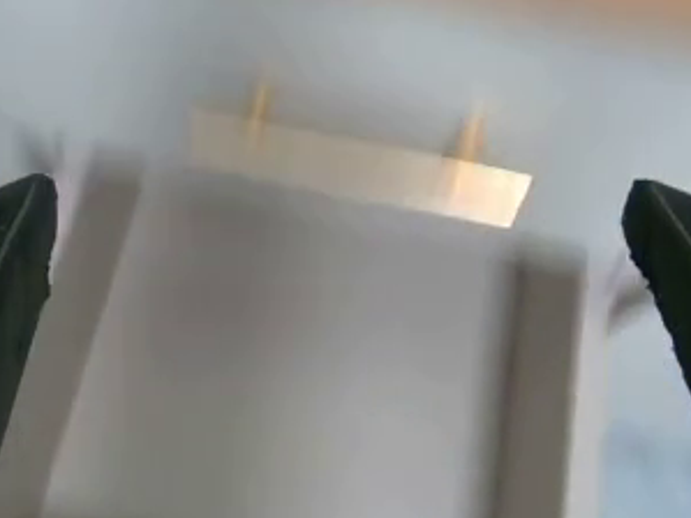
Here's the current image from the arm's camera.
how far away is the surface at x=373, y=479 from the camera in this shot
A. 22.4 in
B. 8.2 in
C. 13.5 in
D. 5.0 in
A
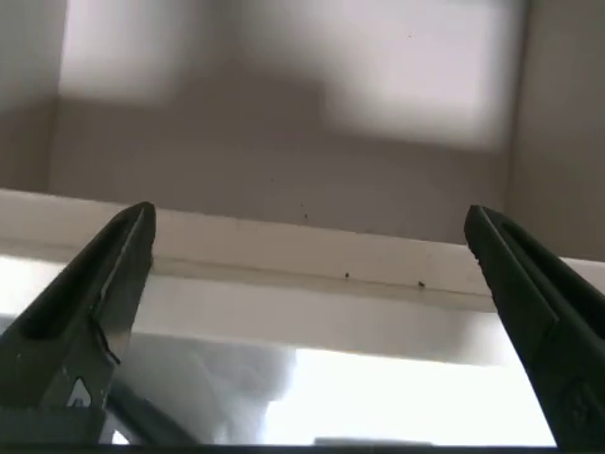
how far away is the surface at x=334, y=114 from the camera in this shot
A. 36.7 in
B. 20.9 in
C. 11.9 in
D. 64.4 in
C
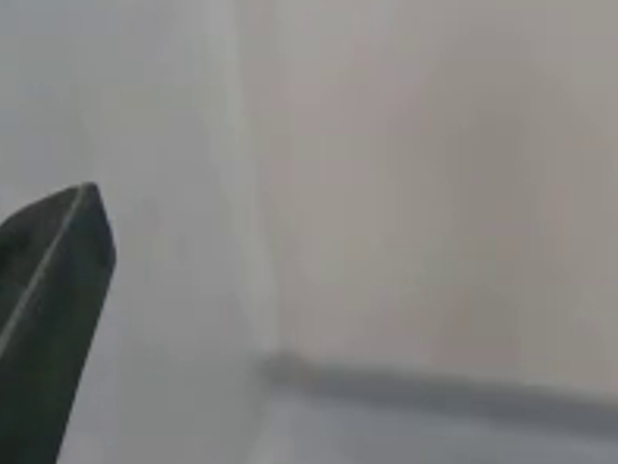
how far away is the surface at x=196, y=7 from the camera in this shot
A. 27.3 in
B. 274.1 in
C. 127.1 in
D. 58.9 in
A
